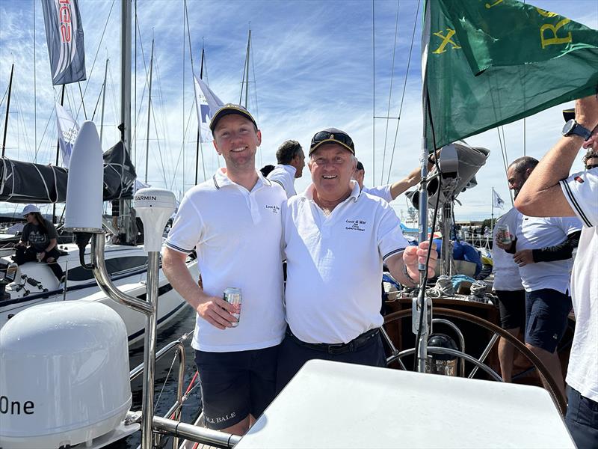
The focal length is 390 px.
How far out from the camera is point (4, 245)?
32.7 ft

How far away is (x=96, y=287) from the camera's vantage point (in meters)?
7.04

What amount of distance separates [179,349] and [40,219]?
21.7 ft

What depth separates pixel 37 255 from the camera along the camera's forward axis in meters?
6.97

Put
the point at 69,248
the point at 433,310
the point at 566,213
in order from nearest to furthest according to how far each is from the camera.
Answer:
the point at 566,213
the point at 433,310
the point at 69,248

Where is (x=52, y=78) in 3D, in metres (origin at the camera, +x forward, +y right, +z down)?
(7.61, -4.81, -2.85)

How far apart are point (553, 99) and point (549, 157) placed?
2.02ft

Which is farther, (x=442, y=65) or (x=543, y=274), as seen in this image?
(x=543, y=274)

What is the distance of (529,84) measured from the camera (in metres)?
2.08

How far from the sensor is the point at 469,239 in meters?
21.4

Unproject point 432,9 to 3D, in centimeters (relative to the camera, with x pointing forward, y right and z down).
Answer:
(198, 68, -109)

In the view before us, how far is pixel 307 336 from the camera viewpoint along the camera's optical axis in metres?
1.90

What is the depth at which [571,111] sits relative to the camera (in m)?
1.87

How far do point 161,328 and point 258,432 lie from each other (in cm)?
939

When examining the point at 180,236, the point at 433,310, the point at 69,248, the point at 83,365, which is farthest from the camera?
the point at 69,248

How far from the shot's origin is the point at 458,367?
2.72 metres

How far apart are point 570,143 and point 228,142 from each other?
1608mm

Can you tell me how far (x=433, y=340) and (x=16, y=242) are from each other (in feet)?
37.1

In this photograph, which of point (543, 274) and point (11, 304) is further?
point (11, 304)

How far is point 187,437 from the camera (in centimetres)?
123

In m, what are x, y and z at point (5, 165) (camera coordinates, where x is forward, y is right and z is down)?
(5.01, -3.77, -0.75)

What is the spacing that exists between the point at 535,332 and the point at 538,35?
221 centimetres
